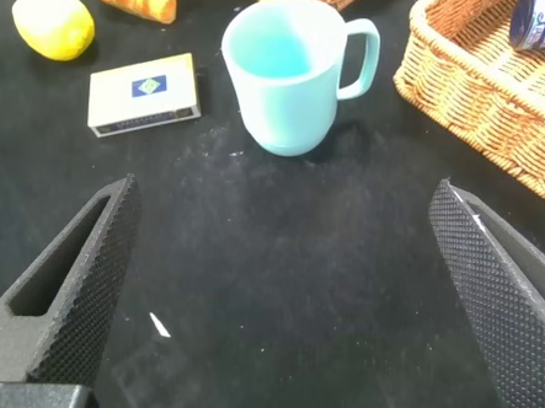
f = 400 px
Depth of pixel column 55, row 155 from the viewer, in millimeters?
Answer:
351 mm from the camera.
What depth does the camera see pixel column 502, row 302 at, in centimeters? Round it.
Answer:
9 cm.
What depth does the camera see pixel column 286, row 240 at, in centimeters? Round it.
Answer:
The depth is 30 cm.
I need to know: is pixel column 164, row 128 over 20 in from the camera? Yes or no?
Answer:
No
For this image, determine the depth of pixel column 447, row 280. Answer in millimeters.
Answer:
Estimated at 276 mm.
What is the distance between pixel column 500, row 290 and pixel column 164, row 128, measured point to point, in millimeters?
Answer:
Roughly 316 mm in a straight line.
